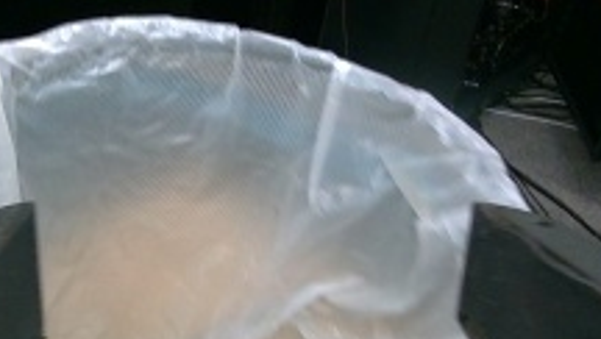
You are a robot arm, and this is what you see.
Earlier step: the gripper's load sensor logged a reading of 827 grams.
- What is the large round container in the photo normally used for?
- Holding rubbish
- Depth reading at the bag seen at (193, 168)?
- 32.6 cm.
- 70 cm: is the point at (79, 73) farther than that from the camera?
- No.
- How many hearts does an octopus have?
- An octopus has three hearts.
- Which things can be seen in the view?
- Lined bin, plastic bag, cables, floor, gripper parts
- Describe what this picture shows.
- A mesh-sided bin lined with a translucent plastic bag is seen from above, with dark gripper parts at the lower edges and cables on the floor to the right.
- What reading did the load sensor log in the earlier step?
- The load sensor logged 827 grams.
